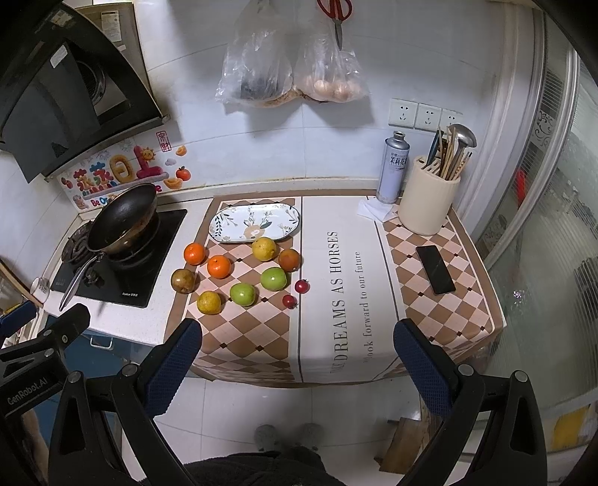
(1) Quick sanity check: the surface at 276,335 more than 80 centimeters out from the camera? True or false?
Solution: False
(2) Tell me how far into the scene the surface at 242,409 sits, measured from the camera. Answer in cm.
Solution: 97.6
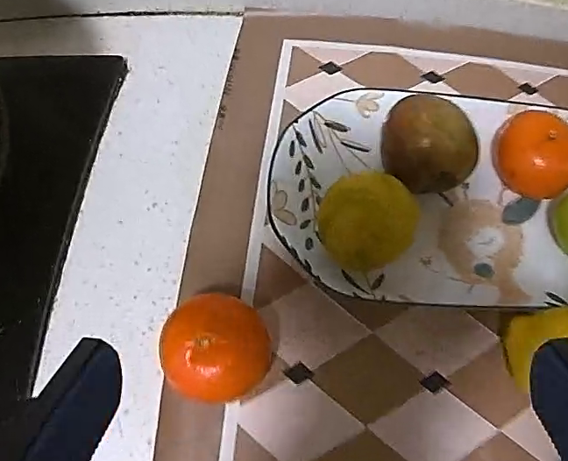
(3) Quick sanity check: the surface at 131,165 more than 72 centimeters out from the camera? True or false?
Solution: False
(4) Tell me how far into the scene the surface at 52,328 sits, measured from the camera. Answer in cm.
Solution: 34.1
